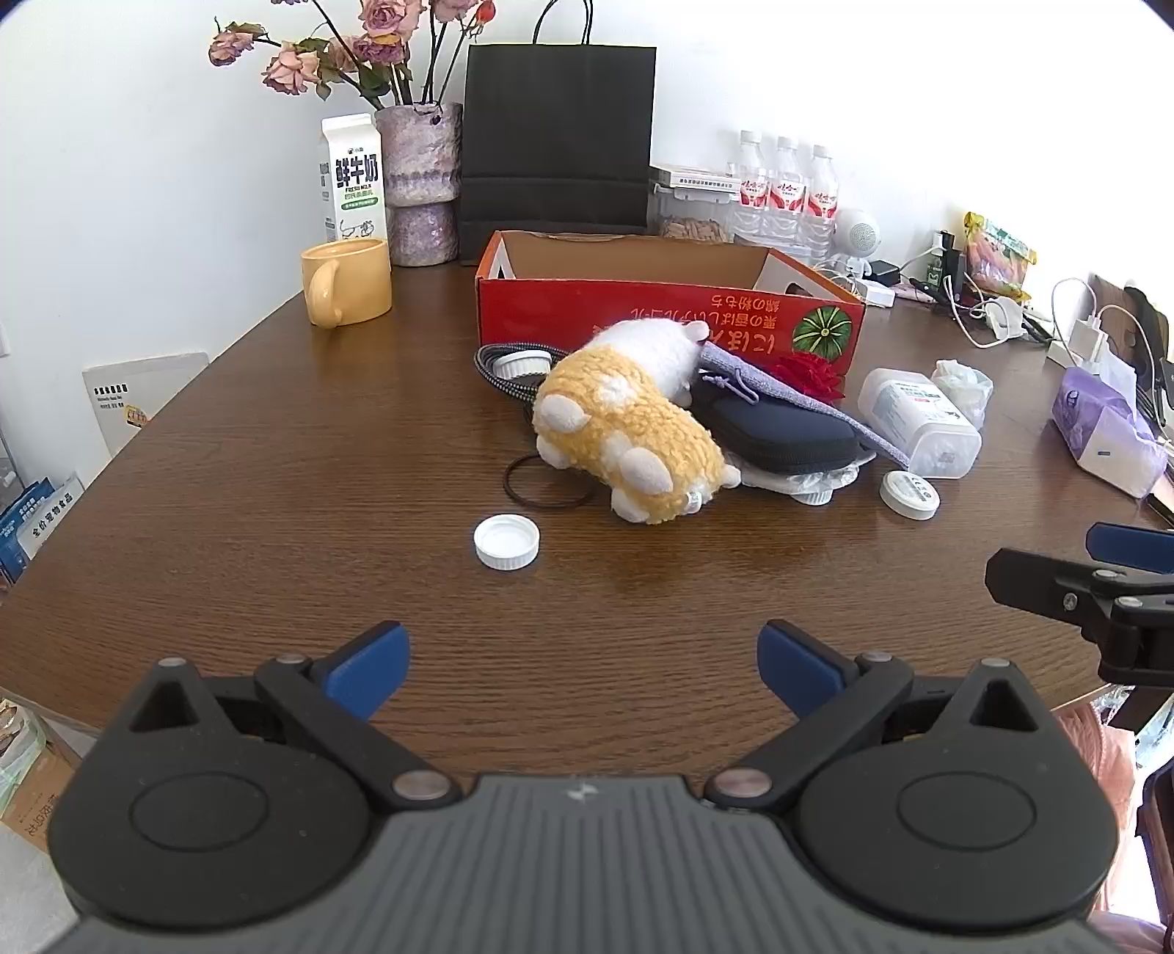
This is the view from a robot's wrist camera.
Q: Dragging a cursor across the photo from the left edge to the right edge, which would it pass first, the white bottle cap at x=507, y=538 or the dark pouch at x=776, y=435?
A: The white bottle cap.
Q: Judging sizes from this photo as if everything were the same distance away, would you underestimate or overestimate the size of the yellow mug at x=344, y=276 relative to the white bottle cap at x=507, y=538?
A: Underestimate.
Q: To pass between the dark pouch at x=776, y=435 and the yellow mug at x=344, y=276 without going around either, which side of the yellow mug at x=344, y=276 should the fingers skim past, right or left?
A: Right.
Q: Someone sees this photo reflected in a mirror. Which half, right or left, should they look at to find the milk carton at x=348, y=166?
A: Right.
